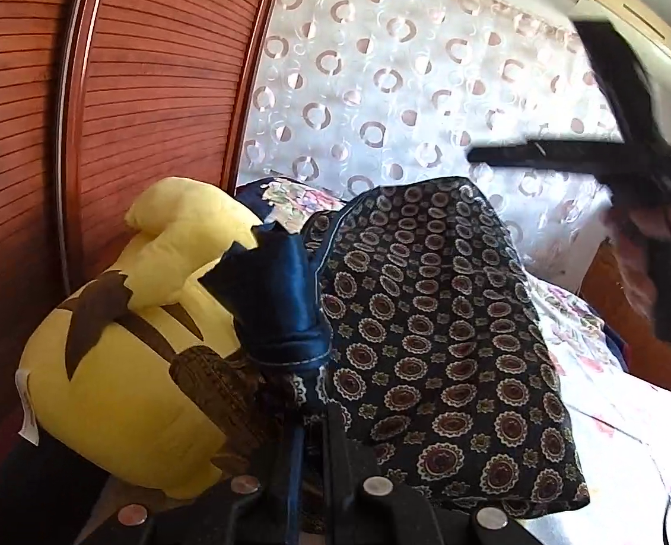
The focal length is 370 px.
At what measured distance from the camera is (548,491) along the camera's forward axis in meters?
0.11

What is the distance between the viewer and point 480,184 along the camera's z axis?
181.2 cm

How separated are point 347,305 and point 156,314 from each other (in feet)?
0.73

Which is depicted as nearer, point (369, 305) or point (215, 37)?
point (369, 305)

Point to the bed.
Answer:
(641, 449)

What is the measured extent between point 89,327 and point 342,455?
268mm

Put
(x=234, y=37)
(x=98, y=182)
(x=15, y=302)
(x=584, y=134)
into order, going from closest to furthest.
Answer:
(x=15, y=302) < (x=98, y=182) < (x=234, y=37) < (x=584, y=134)

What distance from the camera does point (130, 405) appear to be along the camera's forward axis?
0.25m

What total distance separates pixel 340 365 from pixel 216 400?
0.07m

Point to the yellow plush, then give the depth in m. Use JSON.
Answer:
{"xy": [118, 401], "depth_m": 0.244}

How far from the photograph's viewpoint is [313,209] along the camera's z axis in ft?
3.68

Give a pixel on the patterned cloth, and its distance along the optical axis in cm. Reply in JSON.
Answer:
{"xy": [445, 354], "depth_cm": 17.4}

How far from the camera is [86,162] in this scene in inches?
17.91

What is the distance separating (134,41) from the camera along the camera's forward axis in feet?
1.46

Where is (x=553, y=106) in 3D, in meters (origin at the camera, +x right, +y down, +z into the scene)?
(1.156, -0.926, 1.553)

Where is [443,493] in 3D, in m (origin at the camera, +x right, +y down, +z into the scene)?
(0.043, 0.083, 0.118)

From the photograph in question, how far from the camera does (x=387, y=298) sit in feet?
0.66

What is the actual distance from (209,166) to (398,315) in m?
0.88

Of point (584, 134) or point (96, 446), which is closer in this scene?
point (96, 446)

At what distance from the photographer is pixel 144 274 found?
298mm
